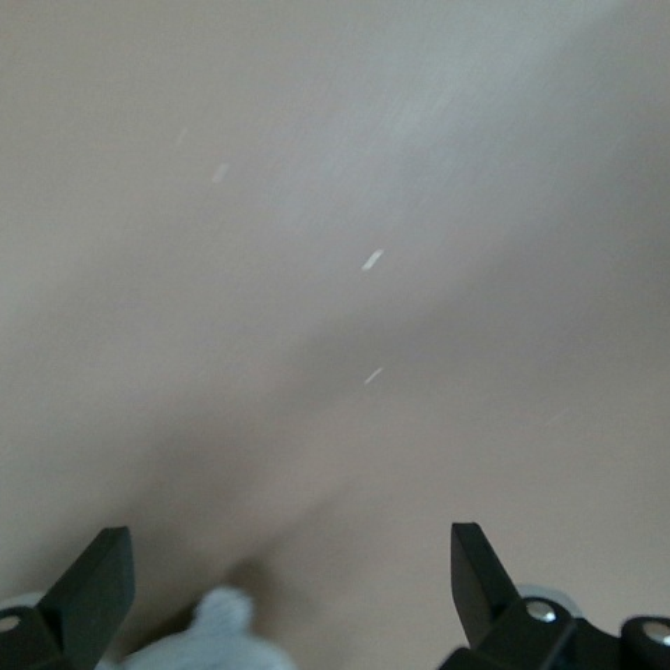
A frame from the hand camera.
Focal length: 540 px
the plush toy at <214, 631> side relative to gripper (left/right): Left
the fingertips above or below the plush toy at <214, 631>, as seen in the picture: Above
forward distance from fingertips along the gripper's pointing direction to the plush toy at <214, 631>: 8 centimetres
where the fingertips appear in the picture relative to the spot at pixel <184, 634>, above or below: Above
